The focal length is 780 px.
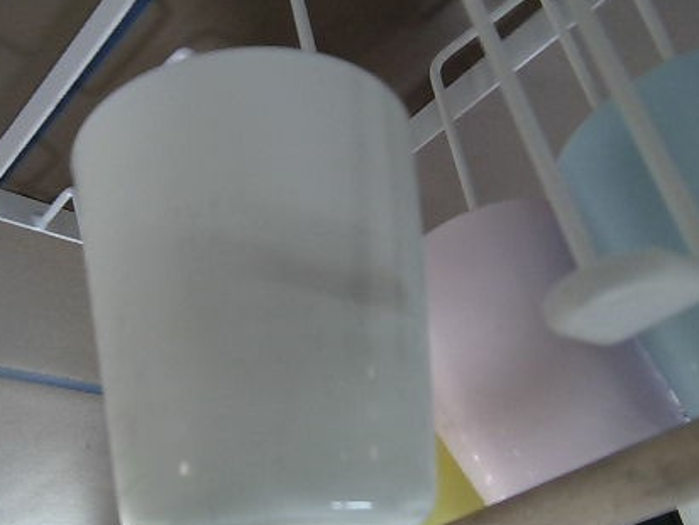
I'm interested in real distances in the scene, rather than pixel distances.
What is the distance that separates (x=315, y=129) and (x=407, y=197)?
0.025 metres

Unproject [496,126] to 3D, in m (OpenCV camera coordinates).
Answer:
(0.064, -0.059, 0.352)

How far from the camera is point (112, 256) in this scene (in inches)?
5.82

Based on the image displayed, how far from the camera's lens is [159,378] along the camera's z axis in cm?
13.7

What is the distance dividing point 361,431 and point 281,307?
2.5 centimetres

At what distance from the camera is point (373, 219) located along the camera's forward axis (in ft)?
0.496

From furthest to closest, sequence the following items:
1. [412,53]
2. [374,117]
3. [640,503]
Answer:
[412,53] > [374,117] > [640,503]

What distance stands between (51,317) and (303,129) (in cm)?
27.3

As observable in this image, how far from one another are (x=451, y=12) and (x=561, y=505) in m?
0.196

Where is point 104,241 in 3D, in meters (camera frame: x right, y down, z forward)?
(-0.048, -0.004, 0.150)

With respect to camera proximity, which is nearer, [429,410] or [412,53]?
[429,410]

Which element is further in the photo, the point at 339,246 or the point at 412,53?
the point at 412,53

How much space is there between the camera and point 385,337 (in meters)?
0.144

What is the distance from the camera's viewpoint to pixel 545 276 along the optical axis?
18.6cm

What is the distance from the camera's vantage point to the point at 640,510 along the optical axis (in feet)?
0.437

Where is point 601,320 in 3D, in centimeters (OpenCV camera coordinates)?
(4.6, 1.1, 14.9)

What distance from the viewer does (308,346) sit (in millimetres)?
136

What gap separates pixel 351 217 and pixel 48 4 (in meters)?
0.147

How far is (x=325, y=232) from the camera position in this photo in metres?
0.144

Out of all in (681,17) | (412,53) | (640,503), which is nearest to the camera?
(640,503)

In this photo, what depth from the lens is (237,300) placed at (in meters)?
0.136

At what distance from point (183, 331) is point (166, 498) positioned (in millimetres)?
29

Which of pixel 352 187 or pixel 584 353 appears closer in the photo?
pixel 352 187
